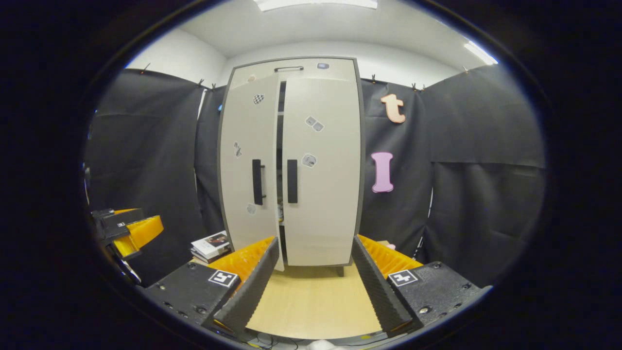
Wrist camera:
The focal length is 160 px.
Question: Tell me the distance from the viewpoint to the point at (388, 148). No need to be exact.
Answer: The camera is 98 cm from the point at (388, 148).

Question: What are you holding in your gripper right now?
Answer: You aren't holding anything; the gripper's jaws are open and empty.

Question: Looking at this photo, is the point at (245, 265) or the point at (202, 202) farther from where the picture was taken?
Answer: That's the point at (202, 202).

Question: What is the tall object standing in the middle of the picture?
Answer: A two-door cabinet

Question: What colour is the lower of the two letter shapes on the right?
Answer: It is pinkish purple.

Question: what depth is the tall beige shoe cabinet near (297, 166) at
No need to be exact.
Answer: Estimated at 45 cm.

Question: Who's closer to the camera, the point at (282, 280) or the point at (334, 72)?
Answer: The point at (334, 72) sits closer.

